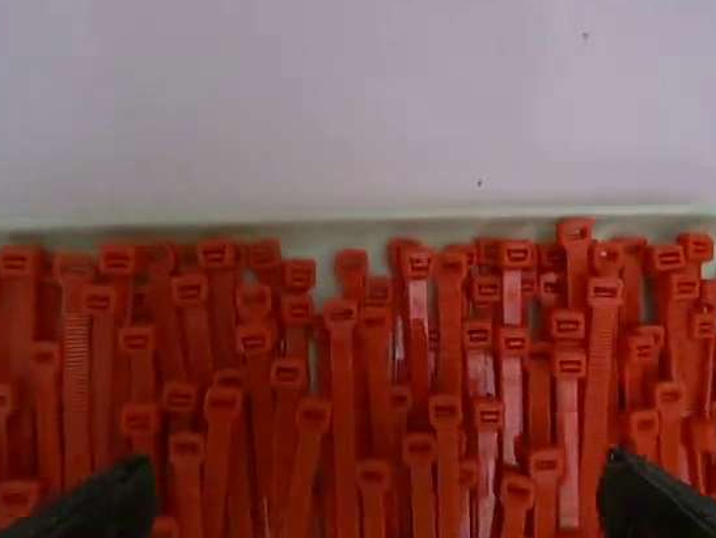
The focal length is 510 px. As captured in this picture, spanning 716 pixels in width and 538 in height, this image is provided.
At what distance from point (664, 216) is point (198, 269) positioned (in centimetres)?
14.2

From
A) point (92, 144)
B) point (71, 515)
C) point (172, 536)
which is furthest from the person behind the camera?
point (92, 144)

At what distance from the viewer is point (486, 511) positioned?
0.141 metres

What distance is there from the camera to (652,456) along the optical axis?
140 millimetres

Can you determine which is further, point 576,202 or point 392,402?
point 576,202

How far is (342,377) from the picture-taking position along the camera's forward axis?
0.459ft

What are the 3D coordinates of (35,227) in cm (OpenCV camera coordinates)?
(-8.6, -1.1, 13.9)

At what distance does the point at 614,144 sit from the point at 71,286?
0.559 feet

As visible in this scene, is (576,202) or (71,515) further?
(576,202)

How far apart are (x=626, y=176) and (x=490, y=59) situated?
5.9cm

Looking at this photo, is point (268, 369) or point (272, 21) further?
point (272, 21)

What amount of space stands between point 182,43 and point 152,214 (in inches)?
2.09

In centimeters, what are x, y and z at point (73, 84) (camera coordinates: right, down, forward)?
(-8.4, -5.4, 15.5)

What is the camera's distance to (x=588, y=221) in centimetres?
14.7

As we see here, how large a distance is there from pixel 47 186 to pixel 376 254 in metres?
0.097

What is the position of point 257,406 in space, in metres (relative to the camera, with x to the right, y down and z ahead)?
(-0.028, 0.038, 0.140)

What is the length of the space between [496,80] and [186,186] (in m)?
0.104

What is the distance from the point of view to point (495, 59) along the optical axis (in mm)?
168

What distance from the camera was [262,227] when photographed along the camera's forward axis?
0.148 m

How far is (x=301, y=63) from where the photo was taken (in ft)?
0.531

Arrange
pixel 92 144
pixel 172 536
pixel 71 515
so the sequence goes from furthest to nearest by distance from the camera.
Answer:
pixel 92 144 > pixel 172 536 > pixel 71 515

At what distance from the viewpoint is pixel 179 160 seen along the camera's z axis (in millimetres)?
155

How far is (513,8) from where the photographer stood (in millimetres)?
170
